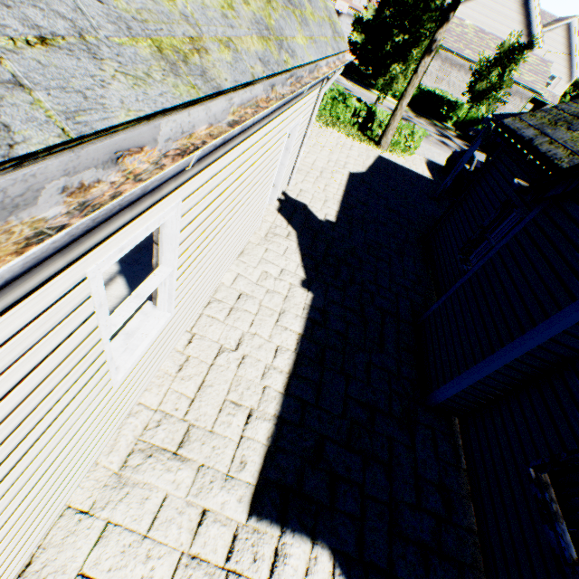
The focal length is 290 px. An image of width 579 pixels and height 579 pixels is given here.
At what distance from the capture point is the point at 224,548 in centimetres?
298

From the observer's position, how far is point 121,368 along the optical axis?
2846 millimetres

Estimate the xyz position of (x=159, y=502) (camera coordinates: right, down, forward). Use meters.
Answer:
(-1.37, 2.25, 3.06)

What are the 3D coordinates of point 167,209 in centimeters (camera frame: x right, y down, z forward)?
(-96, -63, 228)

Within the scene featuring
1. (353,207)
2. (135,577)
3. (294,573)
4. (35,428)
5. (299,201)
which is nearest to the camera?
(35,428)

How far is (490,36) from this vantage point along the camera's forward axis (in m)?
27.9

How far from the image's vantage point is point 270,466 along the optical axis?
3.62 m

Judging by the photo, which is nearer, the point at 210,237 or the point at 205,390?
the point at 210,237

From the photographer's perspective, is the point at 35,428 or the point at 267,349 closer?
the point at 35,428

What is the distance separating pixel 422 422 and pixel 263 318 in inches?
124

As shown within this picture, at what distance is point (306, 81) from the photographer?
3.90 meters

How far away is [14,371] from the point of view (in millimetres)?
1468

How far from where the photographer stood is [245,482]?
342 centimetres

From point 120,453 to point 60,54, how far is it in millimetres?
3632

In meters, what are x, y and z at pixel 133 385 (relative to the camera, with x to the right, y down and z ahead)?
(-1.76, 1.08, 3.26)

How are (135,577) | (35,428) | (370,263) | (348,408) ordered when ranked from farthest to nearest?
(370,263) → (348,408) → (135,577) → (35,428)

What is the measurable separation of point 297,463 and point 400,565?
157cm

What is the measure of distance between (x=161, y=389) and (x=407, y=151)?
17.3 meters

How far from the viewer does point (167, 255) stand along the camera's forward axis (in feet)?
9.04

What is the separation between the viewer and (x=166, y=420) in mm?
3594

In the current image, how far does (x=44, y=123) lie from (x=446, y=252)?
855 cm

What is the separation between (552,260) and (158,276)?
483 cm

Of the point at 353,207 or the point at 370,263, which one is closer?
the point at 370,263
